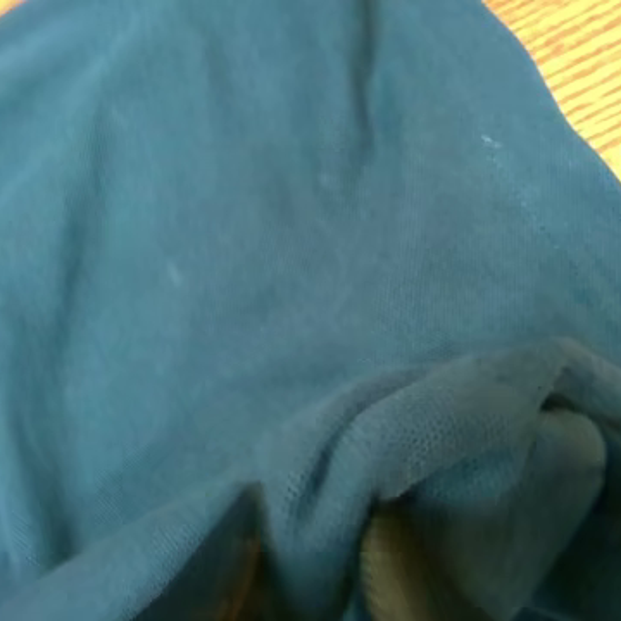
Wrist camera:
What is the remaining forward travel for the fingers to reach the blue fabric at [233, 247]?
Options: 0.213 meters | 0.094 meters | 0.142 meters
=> 0.094 meters
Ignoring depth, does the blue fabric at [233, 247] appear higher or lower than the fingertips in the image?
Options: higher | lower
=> higher
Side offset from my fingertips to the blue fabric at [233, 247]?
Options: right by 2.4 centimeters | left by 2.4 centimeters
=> left by 2.4 centimeters
